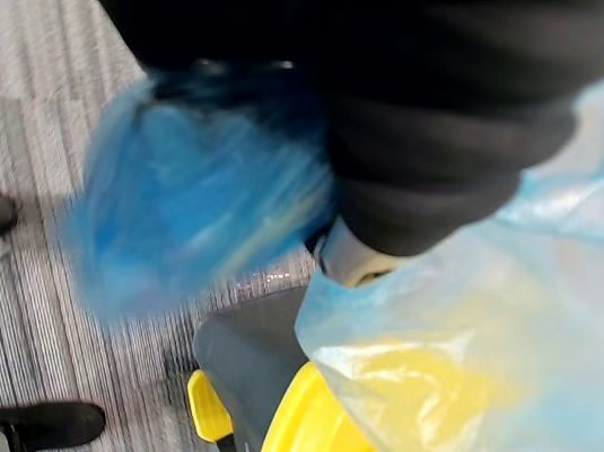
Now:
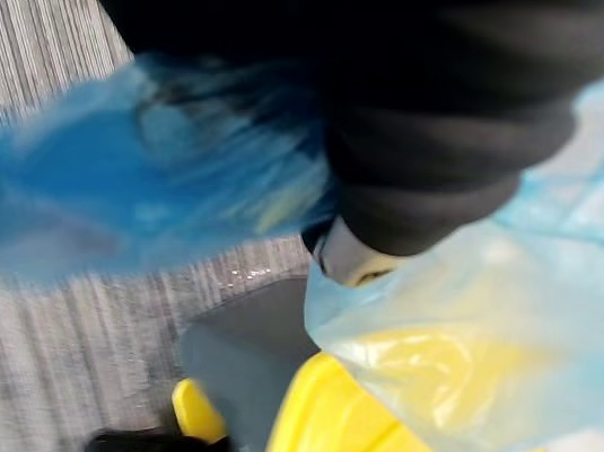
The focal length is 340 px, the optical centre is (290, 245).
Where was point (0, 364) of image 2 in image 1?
[28, 344]
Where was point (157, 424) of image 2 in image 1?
[168, 415]
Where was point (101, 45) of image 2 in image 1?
hidden
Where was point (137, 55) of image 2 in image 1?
on the gripper
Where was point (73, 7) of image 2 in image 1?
hidden
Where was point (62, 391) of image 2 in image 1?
[82, 375]
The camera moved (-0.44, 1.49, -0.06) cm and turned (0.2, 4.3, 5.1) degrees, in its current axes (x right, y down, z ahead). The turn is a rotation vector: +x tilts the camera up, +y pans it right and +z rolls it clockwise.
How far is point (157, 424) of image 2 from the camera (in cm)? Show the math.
Same point in image 1: (168, 415)
Lens distortion: small
Corrected for the turn = (168, 415) rotated by (-0.2, -4.3, -5.1) degrees = (154, 433)
Parallax in y = 433 - 424 = 9 px, too small to triangulate
Estimated depth ≈ 53.8 cm
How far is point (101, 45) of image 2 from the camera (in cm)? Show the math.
Same point in image 1: hidden, so can't triangulate
Estimated depth ≈ 50.8 cm
